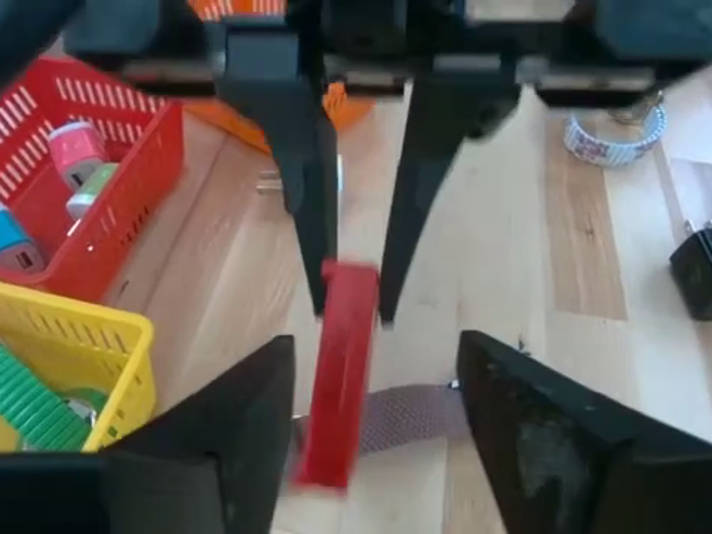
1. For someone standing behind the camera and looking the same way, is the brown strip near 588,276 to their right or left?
Right
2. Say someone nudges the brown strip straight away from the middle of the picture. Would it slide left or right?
Right
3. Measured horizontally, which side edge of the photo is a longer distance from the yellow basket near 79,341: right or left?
Right
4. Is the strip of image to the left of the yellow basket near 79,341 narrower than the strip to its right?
Yes
